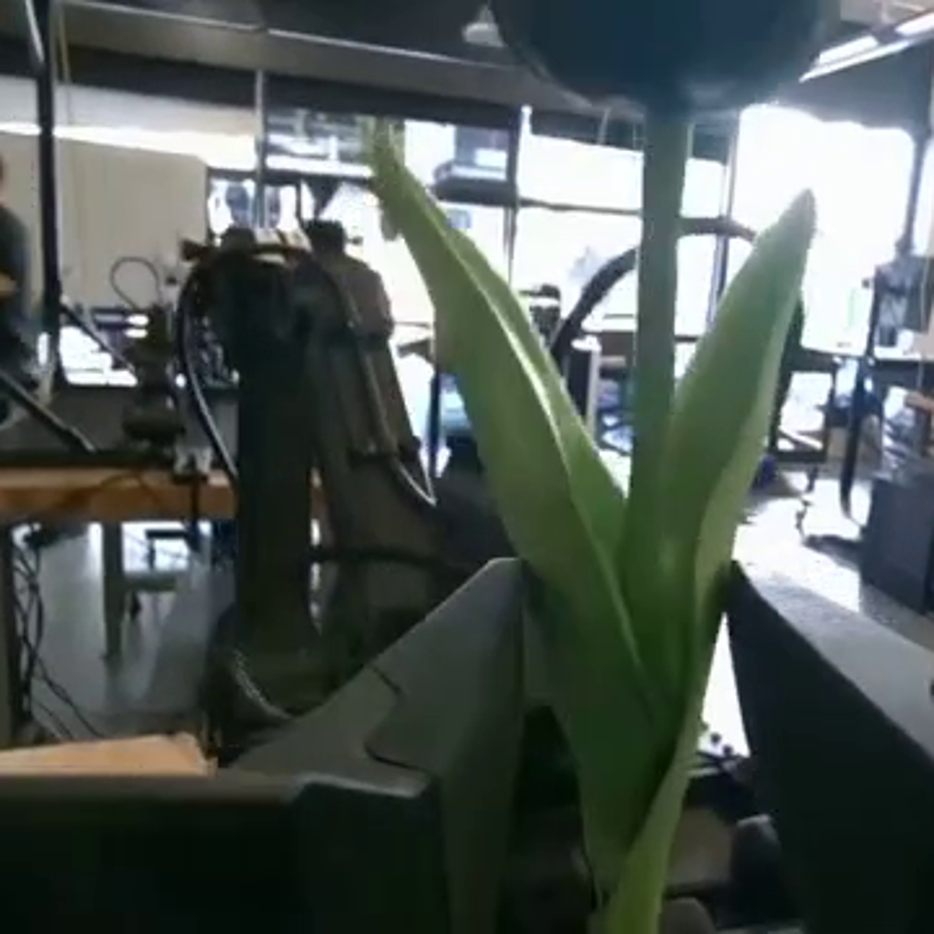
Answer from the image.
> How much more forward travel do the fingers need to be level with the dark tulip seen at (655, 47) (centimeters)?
Depth-wise, along the approach, the dark tulip seen at (655, 47) lies in front of the fingers by 1.1 cm.
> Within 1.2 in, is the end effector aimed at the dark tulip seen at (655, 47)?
Nope.
